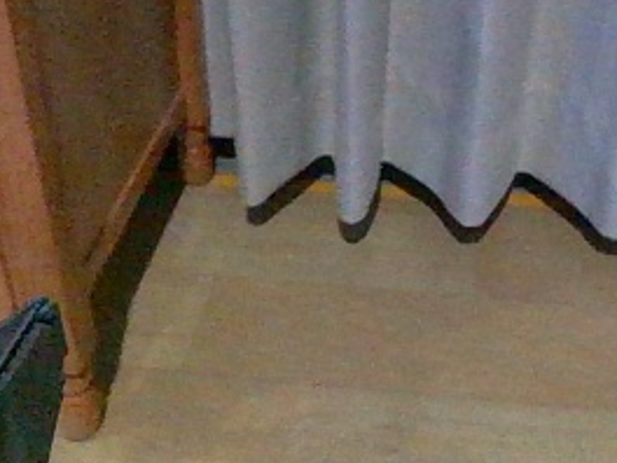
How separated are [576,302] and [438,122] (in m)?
0.22

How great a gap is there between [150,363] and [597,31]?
0.50 meters

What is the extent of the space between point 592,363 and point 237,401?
0.31 metres

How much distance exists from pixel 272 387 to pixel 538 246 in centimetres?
32.5

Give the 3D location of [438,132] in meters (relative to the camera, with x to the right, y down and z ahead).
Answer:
(0.132, -0.101, 0.937)

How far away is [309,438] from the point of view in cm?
77.3

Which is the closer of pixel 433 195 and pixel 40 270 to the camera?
pixel 40 270

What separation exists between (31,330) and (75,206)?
57.0 cm

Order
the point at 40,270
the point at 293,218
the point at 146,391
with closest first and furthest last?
the point at 40,270 < the point at 146,391 < the point at 293,218

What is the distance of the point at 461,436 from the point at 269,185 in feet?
1.08

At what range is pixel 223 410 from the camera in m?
0.80

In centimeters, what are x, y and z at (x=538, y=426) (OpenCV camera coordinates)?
(19.0, 16.0, 77.9)

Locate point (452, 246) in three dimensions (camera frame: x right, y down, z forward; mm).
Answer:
(149, 15, 963)

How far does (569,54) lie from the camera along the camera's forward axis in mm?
863

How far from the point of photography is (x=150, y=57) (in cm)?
77.3

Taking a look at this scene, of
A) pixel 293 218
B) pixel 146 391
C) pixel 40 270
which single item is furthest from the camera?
pixel 293 218

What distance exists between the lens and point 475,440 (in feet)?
2.52

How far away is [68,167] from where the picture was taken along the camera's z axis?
62.8cm

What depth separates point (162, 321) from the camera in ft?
2.90

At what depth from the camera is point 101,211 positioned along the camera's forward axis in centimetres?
69.9

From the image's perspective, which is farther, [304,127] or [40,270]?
[304,127]

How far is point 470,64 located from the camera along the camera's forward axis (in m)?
0.84
